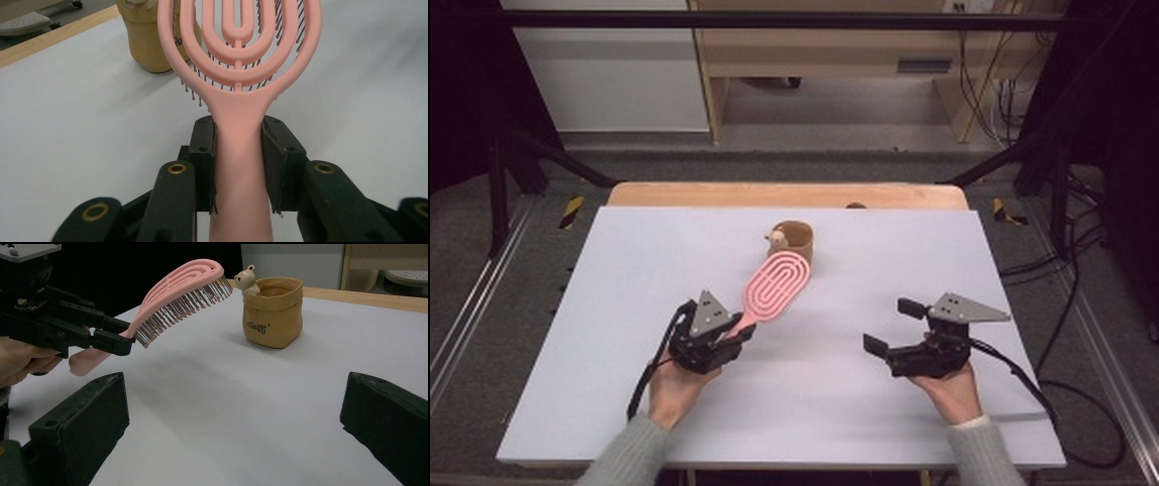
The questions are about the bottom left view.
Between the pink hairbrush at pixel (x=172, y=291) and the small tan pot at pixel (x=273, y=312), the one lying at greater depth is the small tan pot.
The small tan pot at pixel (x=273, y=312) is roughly 7.5 cm across.
